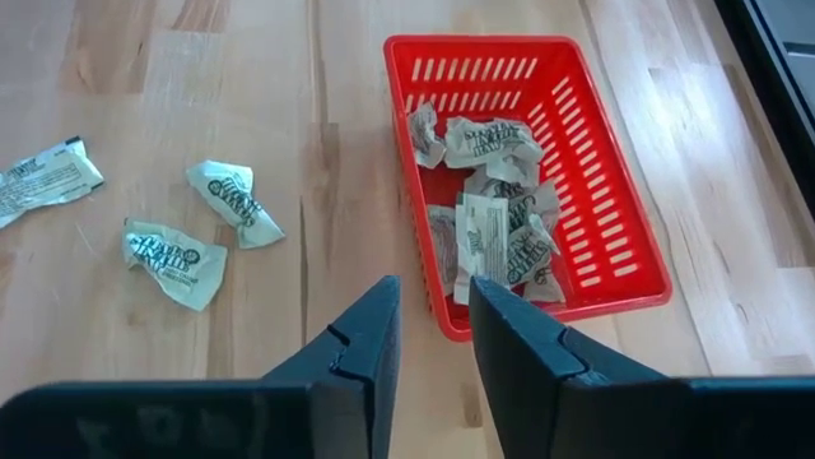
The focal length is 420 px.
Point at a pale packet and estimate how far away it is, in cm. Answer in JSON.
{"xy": [182, 262], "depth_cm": 19.8}
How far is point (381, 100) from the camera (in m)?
0.263
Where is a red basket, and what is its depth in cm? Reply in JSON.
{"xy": [488, 77], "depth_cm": 24.2}
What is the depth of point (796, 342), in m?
0.257
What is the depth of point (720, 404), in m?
0.035
